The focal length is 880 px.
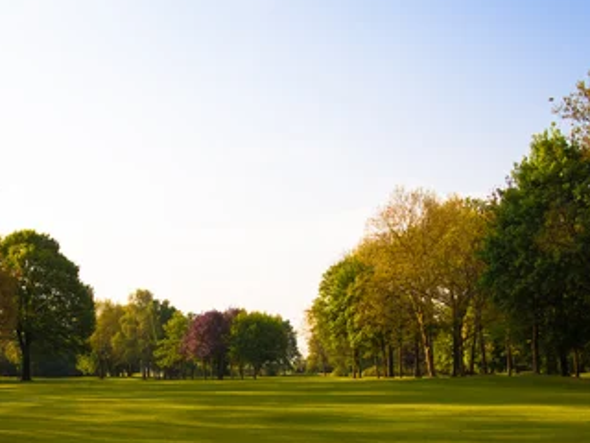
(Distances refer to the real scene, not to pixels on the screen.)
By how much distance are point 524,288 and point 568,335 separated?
9.38 m

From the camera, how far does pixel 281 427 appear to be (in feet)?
90.4

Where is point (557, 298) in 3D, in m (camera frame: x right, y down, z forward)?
(20.42, 5.97, 70.61)

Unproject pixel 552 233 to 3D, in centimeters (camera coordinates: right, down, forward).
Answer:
(1897, 88, 6693)

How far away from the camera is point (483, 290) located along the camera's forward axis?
250 feet

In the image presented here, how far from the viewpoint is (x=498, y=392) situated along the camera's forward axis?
5494 cm

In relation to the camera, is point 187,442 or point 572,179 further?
point 572,179

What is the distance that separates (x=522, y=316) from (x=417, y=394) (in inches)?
942

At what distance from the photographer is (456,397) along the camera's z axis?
157 feet

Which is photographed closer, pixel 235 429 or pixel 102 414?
pixel 235 429

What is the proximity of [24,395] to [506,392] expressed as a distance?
94.3 feet

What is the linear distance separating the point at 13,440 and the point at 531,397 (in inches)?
1303

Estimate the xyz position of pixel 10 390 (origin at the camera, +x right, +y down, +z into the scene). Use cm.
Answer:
(-1934, 1147, 5839)

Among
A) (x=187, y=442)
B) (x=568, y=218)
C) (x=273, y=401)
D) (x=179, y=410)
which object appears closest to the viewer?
(x=187, y=442)

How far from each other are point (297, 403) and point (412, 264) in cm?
4075

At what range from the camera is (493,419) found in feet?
102

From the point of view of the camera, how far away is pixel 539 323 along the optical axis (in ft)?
247

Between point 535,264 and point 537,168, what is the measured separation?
8.70 meters

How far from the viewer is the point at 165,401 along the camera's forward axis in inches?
1680

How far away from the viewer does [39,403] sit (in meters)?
39.6

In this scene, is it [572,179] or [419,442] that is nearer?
[419,442]

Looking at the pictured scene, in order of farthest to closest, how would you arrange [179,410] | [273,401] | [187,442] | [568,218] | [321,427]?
[568,218] > [273,401] > [179,410] > [321,427] > [187,442]

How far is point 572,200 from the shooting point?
227 ft
